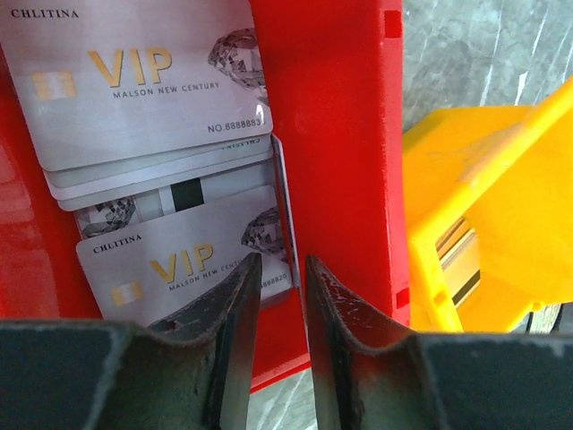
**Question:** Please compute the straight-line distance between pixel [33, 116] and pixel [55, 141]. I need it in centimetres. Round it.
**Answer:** roughly 1 centimetre

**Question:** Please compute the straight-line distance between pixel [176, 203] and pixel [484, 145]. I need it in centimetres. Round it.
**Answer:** roughly 13 centimetres

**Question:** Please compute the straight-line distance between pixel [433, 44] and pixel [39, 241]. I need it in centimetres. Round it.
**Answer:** roughly 23 centimetres

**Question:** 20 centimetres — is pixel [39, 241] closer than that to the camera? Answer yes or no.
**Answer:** Yes.

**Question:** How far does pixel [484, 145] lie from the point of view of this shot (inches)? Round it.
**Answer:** Depth: 6 inches.

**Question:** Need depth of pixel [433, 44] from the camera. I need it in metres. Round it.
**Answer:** About 0.21 metres from the camera.

